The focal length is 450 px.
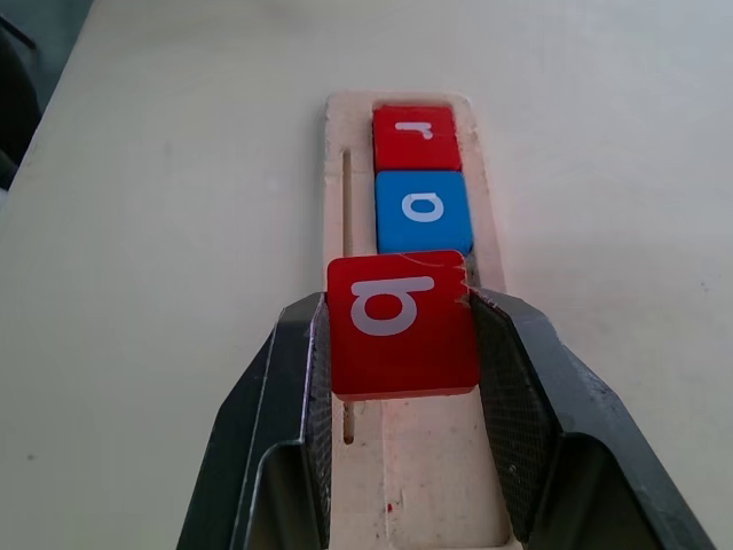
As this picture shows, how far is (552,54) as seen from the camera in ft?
0.690

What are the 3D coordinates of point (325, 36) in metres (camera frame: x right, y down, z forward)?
(-0.017, -0.113, 0.213)

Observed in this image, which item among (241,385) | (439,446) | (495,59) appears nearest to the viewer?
(241,385)

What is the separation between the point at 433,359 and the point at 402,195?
0.082m

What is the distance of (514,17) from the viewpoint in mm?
223

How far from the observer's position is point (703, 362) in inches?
5.71

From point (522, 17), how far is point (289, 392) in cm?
23.2

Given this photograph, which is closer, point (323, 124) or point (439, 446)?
point (439, 446)

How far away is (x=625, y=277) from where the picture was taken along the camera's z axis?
15.9 cm

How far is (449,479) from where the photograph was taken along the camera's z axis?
0.418 feet

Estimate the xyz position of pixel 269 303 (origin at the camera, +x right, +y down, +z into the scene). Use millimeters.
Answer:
(-31, 10, 153)

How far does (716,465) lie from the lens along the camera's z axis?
132mm

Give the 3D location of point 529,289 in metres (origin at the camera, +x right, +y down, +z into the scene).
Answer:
(0.058, 0.005, 0.156)

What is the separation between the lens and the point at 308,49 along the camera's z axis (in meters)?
0.209

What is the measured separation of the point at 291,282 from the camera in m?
0.156

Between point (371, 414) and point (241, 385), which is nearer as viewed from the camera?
point (241, 385)

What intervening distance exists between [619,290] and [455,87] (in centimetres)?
10.9

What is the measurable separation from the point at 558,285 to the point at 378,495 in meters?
0.092

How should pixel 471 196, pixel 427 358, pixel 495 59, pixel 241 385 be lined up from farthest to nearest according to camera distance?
pixel 495 59 > pixel 471 196 > pixel 427 358 > pixel 241 385

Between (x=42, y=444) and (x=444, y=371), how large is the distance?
0.122m

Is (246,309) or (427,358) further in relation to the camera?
(246,309)

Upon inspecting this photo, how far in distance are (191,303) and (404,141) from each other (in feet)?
0.321

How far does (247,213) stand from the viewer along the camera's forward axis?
0.553 ft
